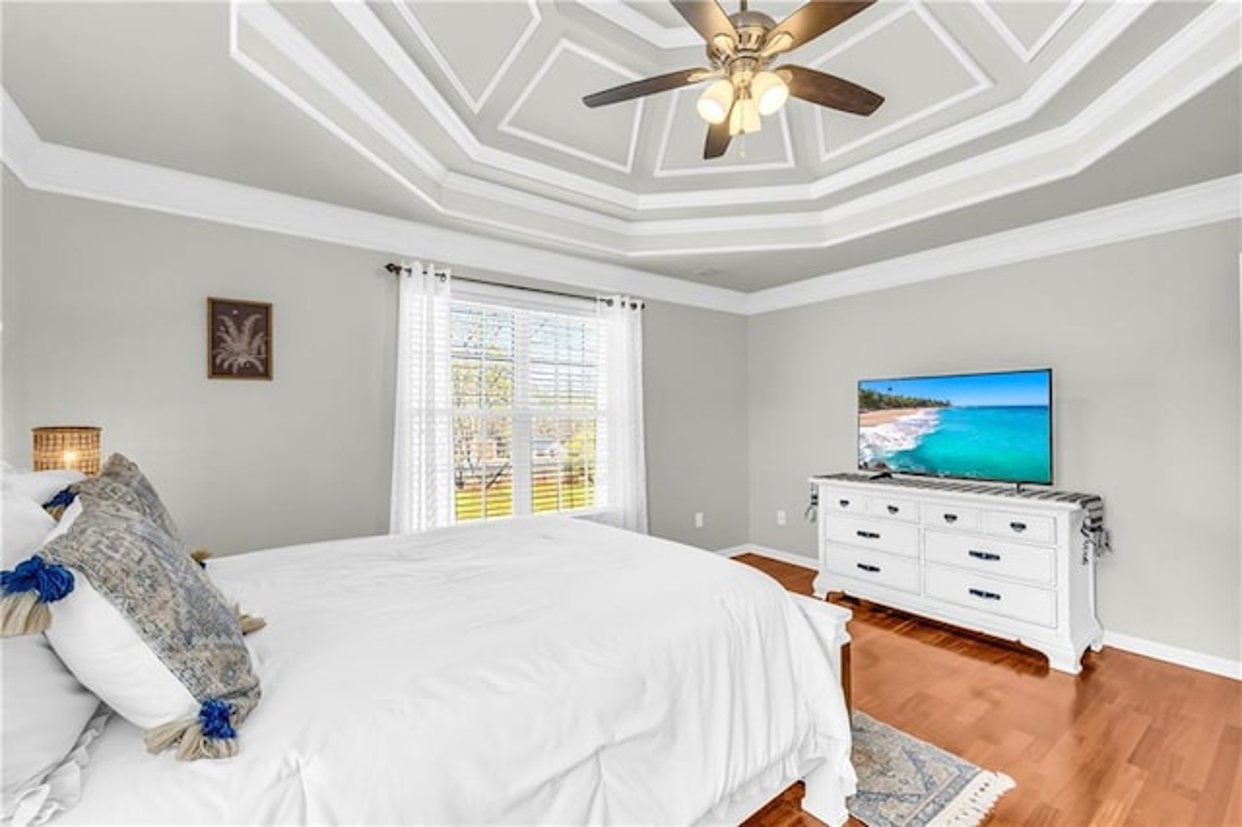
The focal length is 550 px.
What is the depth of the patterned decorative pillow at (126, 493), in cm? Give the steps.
Endpoints: (73, 486), (176, 529)
Actual span ≈ 30.3 cm
Span in the image = √((176 - 73)² + (529 - 486)²) = 112 px
Distance = focal length × actual span / span in the image = 550 × 30.3 / 112 = 148.8 cm
